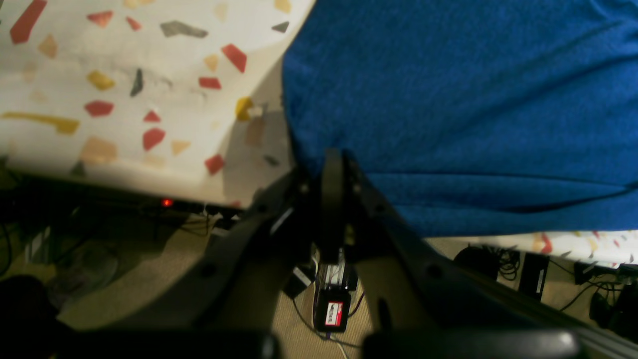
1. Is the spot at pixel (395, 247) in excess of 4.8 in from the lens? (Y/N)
N
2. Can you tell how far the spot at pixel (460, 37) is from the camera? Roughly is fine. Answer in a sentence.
From the viewpoint of this photo, the spot at pixel (460, 37) is 16 cm away.
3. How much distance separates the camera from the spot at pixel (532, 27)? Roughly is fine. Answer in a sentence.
The estimated depth of the spot at pixel (532, 27) from the camera is 17 cm.
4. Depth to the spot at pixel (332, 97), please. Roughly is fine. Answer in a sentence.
The spot at pixel (332, 97) has a depth from the camera of 14 cm.
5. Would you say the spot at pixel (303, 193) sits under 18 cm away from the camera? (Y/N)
Y
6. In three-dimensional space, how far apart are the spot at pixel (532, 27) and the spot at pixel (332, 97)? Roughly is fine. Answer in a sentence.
The spot at pixel (532, 27) and the spot at pixel (332, 97) sit about 14 cm from each other.
